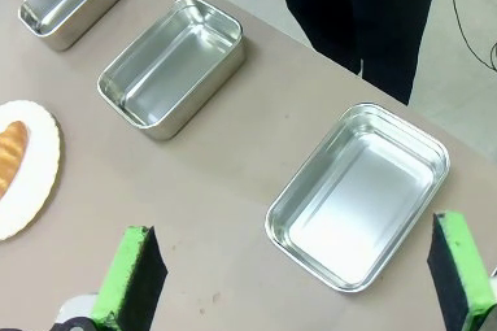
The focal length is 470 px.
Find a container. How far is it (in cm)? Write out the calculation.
Pixel: (353, 201)
Edge pixels: (305, 266), (411, 125)
Apparent size = √((411 − 305)² + (266 − 125)²) = 176 px
Real size ≈ 18.4 cm
Distance from the camera = focal length × real size / apparent size = 470 × 18.4 / 176 = 49.1 cm
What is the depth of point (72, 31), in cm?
66.8
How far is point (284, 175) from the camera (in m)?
0.536
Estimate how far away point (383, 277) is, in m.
0.466
